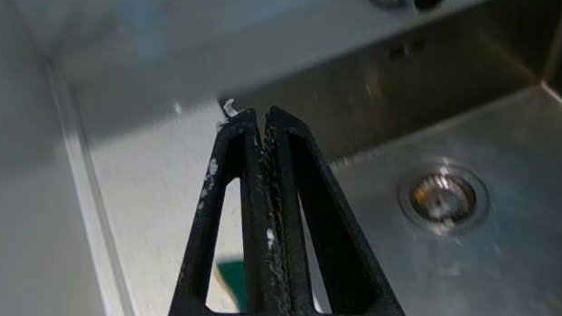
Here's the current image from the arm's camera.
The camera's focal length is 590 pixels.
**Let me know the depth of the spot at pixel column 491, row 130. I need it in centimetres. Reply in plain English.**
The spot at pixel column 491, row 130 appears at a camera distance of 87 cm.

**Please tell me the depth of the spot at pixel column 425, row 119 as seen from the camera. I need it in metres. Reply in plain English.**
From where the picture was taken, the spot at pixel column 425, row 119 is about 0.85 m away.

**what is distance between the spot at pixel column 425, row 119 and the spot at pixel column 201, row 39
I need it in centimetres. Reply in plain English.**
The distance from the spot at pixel column 425, row 119 to the spot at pixel column 201, row 39 is 35 cm.

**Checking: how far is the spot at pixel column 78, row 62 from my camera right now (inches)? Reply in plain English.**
The distance between the lens and the spot at pixel column 78, row 62 is 25 in.

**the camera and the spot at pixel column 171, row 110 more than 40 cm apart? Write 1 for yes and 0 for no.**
1

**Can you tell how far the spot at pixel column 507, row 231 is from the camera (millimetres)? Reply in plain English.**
Looking through the camera, the spot at pixel column 507, row 231 is about 780 mm away.

